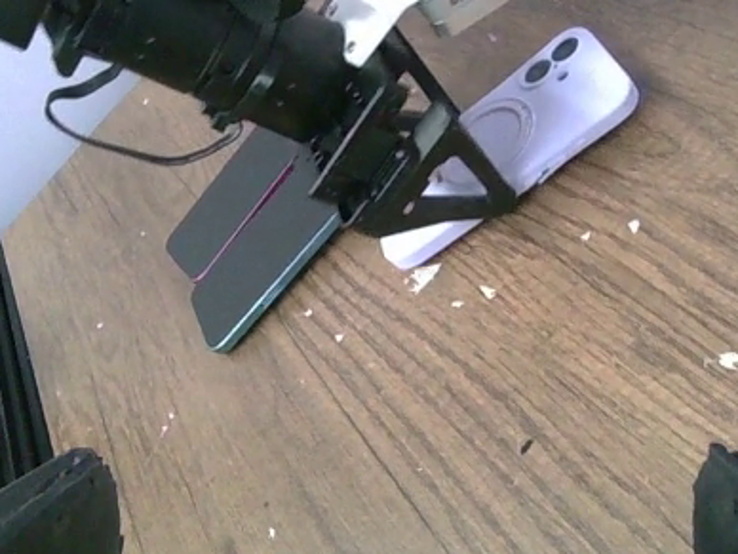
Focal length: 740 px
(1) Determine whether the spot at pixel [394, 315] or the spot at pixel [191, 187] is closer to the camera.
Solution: the spot at pixel [394, 315]
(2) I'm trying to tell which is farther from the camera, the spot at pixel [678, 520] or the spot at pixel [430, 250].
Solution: the spot at pixel [430, 250]
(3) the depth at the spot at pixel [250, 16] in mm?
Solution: 278 mm
